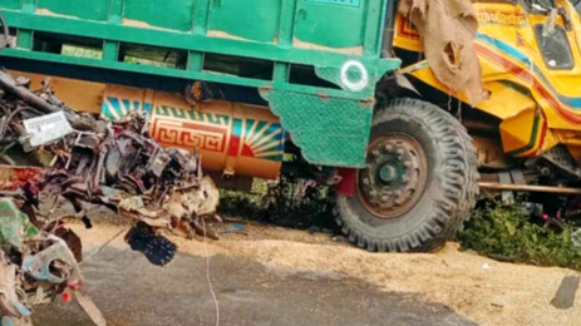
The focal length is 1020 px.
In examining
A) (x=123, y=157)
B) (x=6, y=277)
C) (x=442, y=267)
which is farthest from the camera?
(x=442, y=267)

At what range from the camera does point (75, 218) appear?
14.5ft

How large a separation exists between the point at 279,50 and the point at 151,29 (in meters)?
1.05

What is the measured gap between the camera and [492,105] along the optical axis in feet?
29.1

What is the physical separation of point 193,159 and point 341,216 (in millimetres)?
4122

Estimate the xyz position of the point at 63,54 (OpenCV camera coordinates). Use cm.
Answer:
(-183, -87, 806)

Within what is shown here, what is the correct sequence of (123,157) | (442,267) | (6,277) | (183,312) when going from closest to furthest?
(6,277)
(123,157)
(183,312)
(442,267)

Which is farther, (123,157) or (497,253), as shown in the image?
(497,253)

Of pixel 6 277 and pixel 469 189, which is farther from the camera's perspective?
pixel 469 189

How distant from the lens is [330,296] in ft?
22.8

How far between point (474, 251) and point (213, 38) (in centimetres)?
294

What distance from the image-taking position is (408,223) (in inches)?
338

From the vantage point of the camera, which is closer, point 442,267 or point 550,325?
point 550,325

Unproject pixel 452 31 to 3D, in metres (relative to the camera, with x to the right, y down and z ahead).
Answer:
(1.32, -1.08, 8.51)

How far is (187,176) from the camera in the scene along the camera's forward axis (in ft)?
15.9

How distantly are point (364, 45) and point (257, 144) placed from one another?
1.20 metres

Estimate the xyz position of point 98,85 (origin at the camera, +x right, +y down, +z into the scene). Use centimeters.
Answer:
(-158, -63, 827)

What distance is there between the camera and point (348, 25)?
27.4 feet

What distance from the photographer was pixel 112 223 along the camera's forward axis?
27.0 feet

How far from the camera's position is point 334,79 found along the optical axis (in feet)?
27.3

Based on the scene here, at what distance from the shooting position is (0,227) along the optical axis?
3926 millimetres

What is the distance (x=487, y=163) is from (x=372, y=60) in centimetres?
171

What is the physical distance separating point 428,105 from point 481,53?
63 cm
